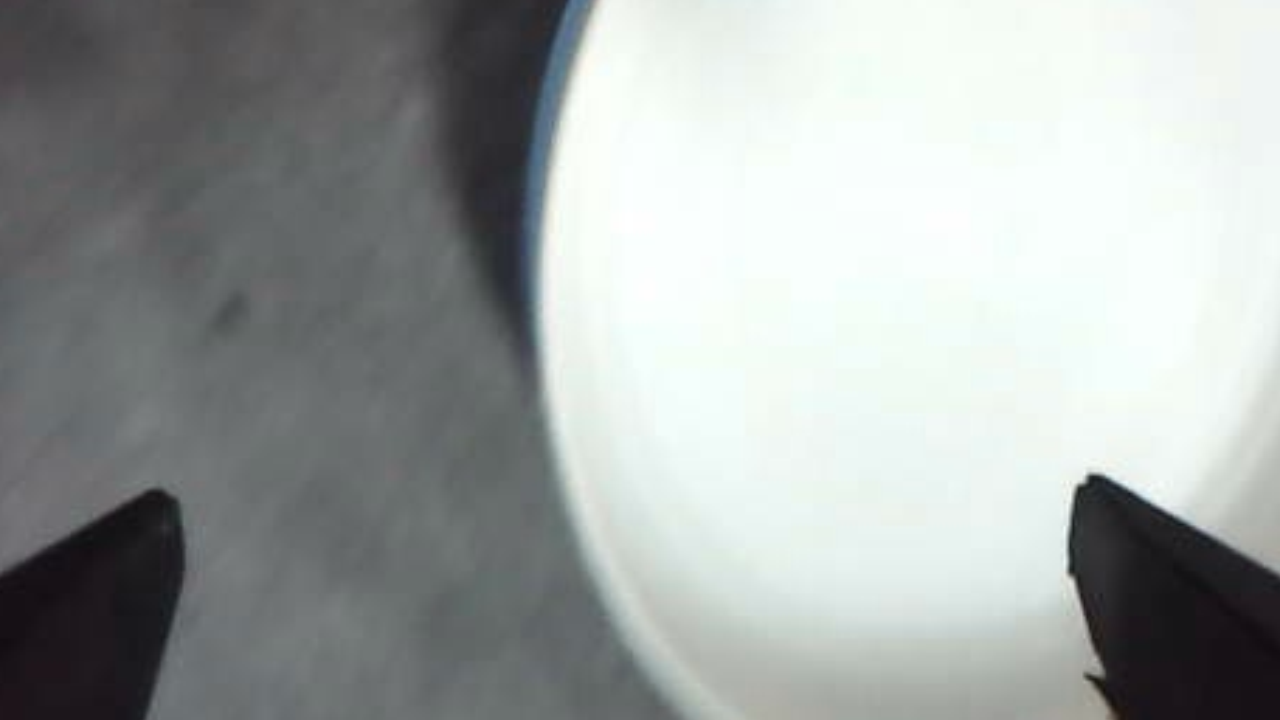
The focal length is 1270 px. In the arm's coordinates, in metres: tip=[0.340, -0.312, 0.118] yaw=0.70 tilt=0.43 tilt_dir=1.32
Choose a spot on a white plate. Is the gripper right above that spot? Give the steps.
White plate: pixel (1016, 184)
Spot straight below the gripper: (444, 336)
Error right in the image ≈ 0.102 m
Error up in the image ≈ 0.021 m
Image right, in the arm's axes = (cos(yaw), sin(yaw)) = (cos(0.70), sin(0.70)) = (0.765, 0.644)
Image up, in the arm's axes = (-sin(yaw), cos(yaw)) = (-0.644, 0.765)
Move = error right · image right + error up · image up = 0.102 · (0.765, 0.644) + 0.021 · (-0.644, 0.765) = (0.065, 0.082) m
Goal = tip + move = (0.340, -0.312) + (0.065, 0.082) = (0.405, -0.230) m
Distance to move = √(0.065² + 0.082²) = 0.105 m
Lined up (within 0.02 m)? 0.105 ≥ 0.02, so no
